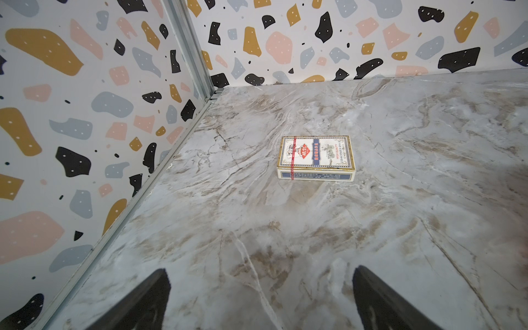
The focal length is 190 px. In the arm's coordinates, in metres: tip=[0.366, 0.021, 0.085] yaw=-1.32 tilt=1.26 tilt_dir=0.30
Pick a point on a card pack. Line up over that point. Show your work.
Card pack: at (315, 156)
Where the gripper would land: (276, 310)
Error right in the picture ≈ 0.059 m
Error up in the picture ≈ 0.140 m
Picture right, in the arm's axes = (cos(yaw), sin(yaw)) = (cos(-1.32), sin(-1.32)) = (0.248, -0.969)
Picture up, in the arm's axes = (-sin(yaw), cos(yaw)) = (0.969, 0.248)
Move = error right × picture right + error up × picture up = 0.059 × (0.248, -0.969) + 0.140 × (0.969, 0.248) = (0.150, -0.022) m
New position = tip + move = (0.366, 0.021) + (0.150, -0.022) = (0.516, -0.001) m
Length of the move = √(0.150² + (-0.022)²) = 0.152 m
Lined up to begin with (within 0.02 m)? 0.152 ≥ 0.02, so no
